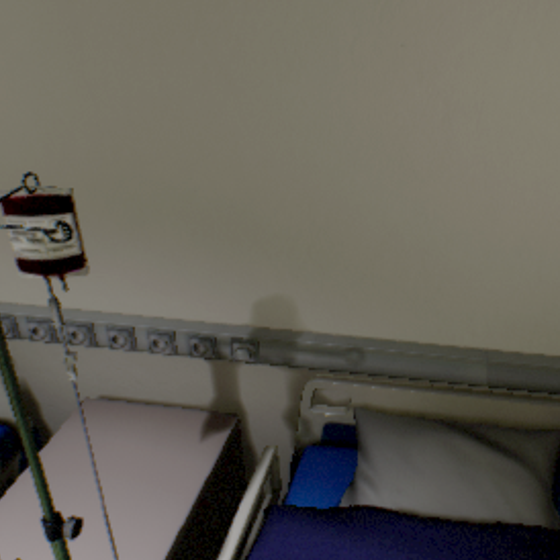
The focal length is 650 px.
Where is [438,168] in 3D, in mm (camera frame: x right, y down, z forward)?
(402, -284, 1600)

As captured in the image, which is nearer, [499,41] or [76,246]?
[76,246]

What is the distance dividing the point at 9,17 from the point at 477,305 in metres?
1.43

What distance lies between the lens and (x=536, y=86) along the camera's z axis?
1409 millimetres

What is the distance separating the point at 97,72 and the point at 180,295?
680mm

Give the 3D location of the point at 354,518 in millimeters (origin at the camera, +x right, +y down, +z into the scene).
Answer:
(210, 599, 1794)

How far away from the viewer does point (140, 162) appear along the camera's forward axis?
187 centimetres

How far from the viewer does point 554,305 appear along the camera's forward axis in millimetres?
1704

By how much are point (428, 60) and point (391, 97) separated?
0.13 meters

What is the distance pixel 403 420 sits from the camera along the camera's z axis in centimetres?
193

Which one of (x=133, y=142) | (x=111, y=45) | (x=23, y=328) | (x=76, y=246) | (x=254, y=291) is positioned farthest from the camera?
(x=23, y=328)

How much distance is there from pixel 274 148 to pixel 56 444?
1.12 meters

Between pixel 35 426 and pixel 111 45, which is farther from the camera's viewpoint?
pixel 35 426

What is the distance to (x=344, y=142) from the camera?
1.65 m

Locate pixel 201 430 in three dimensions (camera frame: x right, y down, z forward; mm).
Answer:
(-210, 434, 2175)

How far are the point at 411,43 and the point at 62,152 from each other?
1.02m

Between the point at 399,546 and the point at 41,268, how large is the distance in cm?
109

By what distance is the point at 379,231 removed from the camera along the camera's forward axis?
1.75 metres

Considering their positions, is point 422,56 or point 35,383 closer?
point 422,56

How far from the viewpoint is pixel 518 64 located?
54.9 inches

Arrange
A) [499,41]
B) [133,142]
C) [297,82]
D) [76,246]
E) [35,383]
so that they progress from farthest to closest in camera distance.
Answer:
1. [35,383]
2. [133,142]
3. [297,82]
4. [499,41]
5. [76,246]

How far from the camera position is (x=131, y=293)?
2132 millimetres

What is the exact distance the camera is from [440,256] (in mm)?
1735
